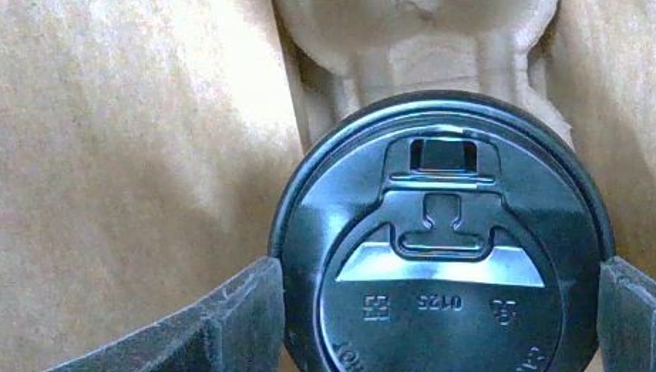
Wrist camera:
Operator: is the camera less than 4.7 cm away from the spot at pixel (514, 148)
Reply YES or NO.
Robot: NO
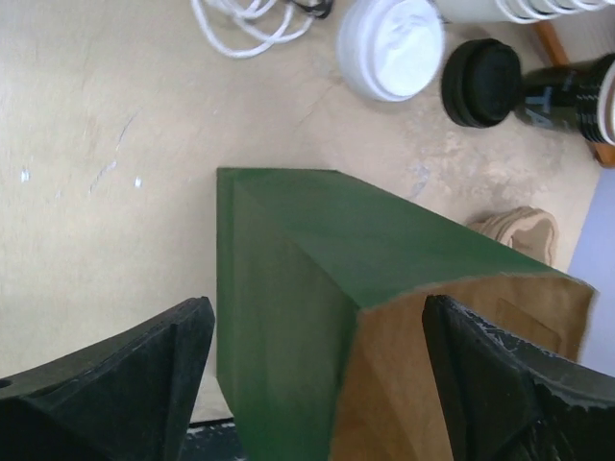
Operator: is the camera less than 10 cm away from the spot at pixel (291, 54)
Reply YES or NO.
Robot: NO
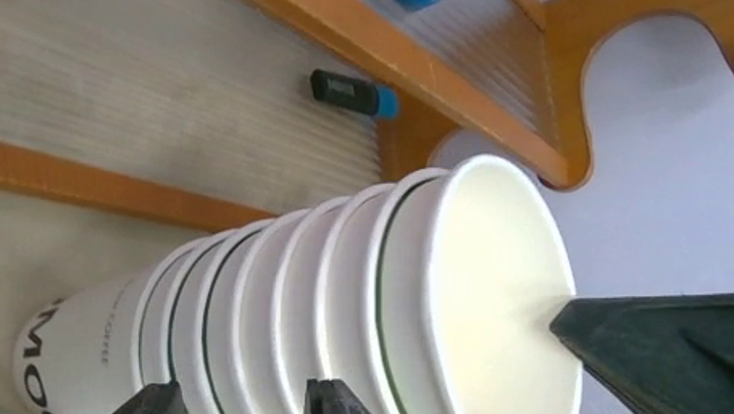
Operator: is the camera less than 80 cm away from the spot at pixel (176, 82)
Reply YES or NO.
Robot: YES
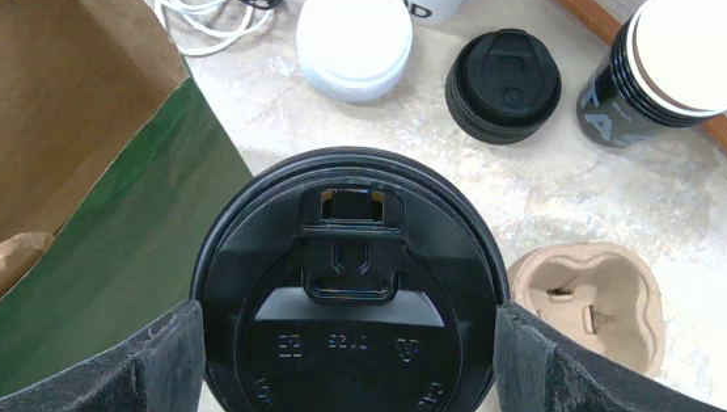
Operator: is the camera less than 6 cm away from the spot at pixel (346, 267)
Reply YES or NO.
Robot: NO
